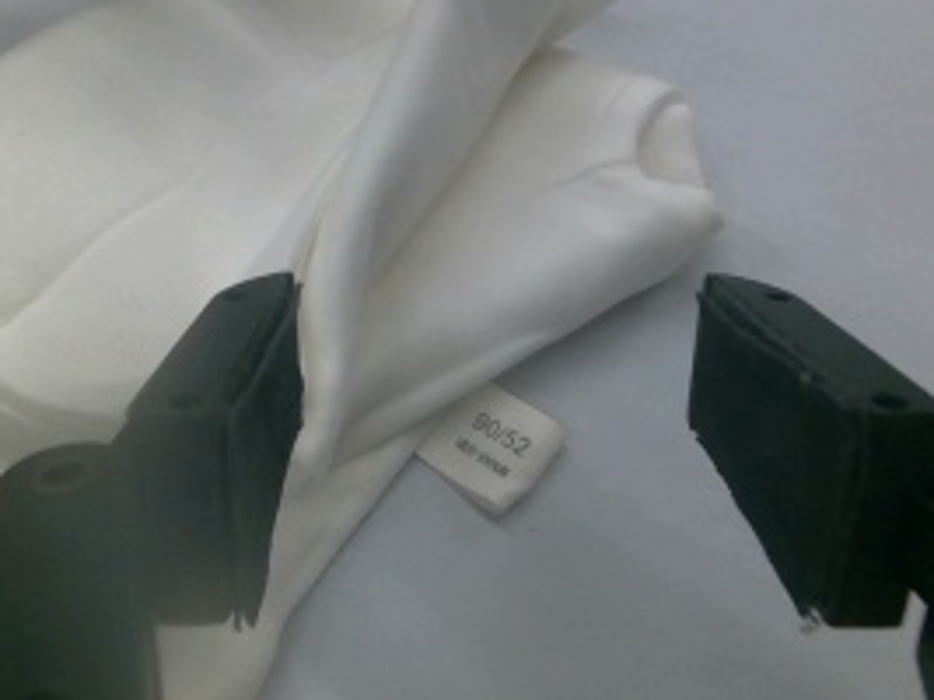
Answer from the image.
the small label width estimate: 2.2 cm
d(the small label at column 491, row 446, the cloth at column 460, row 71): 7.5 cm
